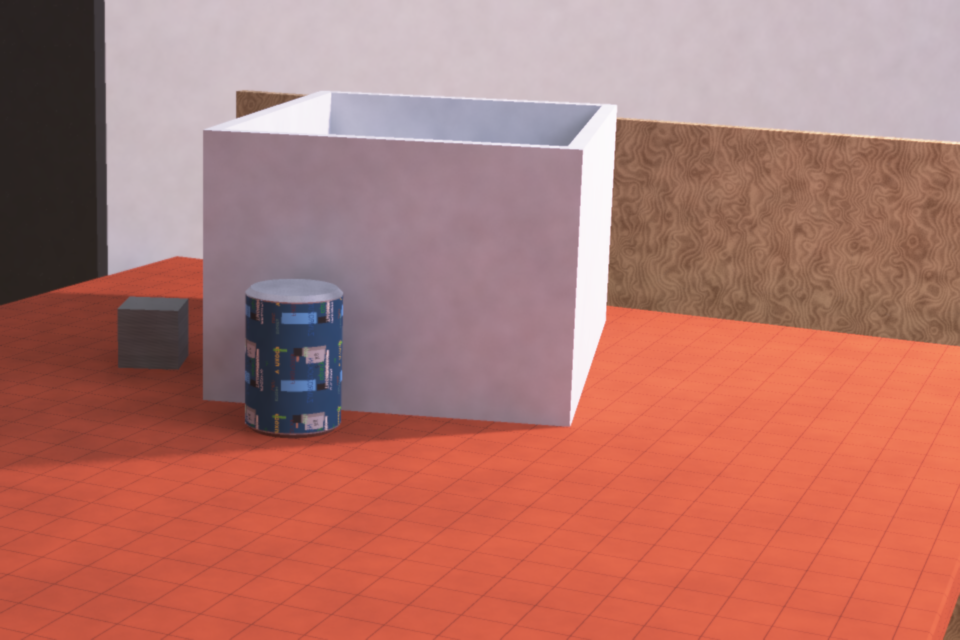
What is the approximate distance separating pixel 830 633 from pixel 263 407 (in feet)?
1.64

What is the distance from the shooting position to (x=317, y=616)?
93.9 centimetres

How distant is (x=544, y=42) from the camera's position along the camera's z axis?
5125mm

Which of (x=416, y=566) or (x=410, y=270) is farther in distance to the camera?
(x=410, y=270)

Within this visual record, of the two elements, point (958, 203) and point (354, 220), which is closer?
point (354, 220)

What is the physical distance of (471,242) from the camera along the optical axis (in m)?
1.31

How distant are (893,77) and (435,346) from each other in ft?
15.35

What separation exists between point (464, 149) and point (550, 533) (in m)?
0.35

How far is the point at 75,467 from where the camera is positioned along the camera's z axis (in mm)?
1186

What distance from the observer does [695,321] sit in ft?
5.69

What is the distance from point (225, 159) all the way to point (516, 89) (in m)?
3.85

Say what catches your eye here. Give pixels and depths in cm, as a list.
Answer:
- can [293, 357]: 125.6 cm

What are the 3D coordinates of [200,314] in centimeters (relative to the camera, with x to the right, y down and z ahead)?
(-27.9, -0.5, 168.3)

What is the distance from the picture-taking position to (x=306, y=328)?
1.25 metres

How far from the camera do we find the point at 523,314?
4.326ft

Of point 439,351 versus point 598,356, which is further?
point 598,356

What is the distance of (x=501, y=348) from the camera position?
132.7 cm

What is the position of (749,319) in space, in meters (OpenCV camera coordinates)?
(0.304, -0.001, 1.898)
